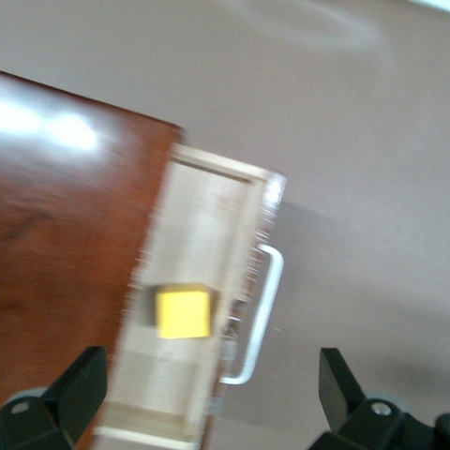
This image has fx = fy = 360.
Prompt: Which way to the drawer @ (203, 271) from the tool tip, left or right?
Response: left

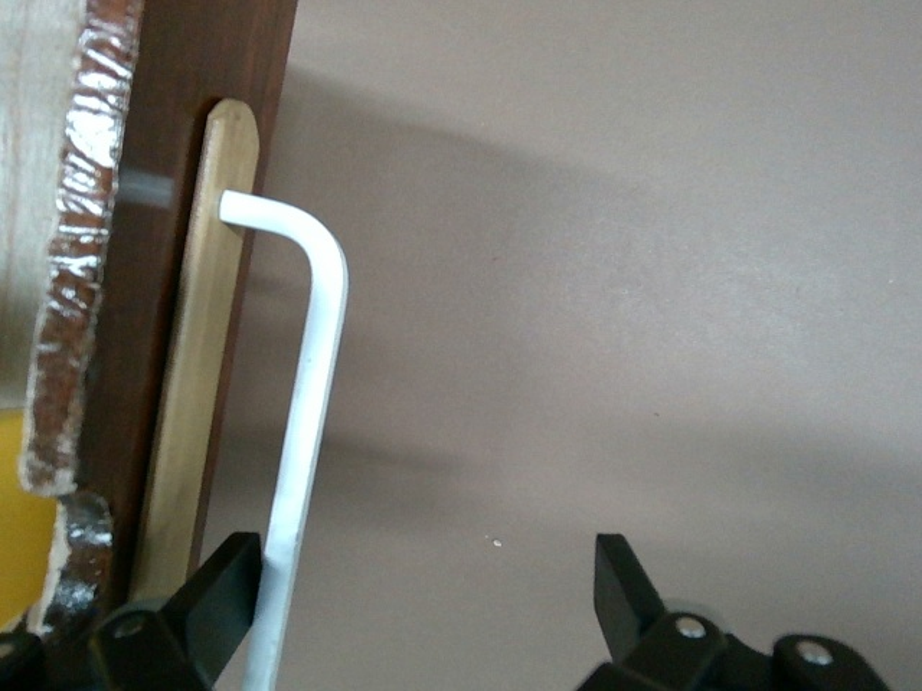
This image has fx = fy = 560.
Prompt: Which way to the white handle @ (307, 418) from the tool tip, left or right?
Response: left

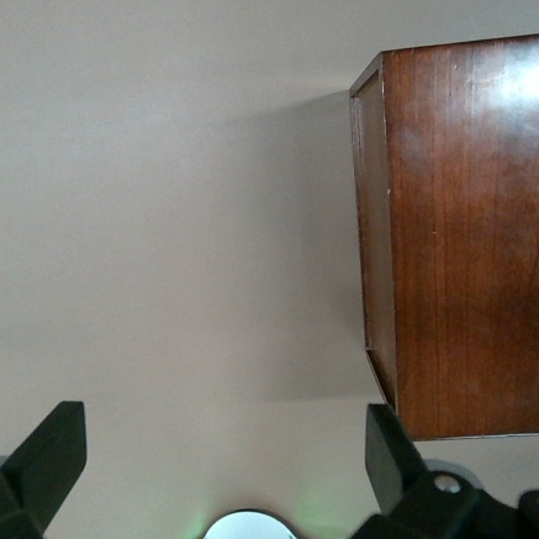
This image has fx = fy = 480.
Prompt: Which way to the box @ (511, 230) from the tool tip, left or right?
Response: right

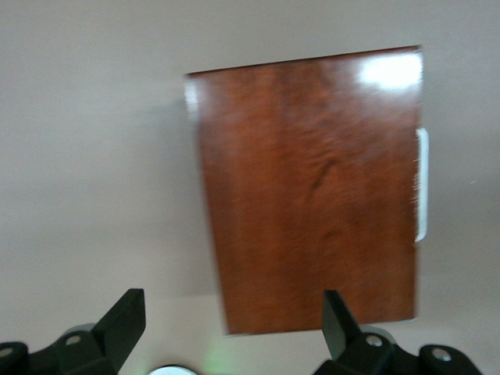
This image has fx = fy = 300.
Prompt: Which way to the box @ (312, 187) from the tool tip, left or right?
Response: right

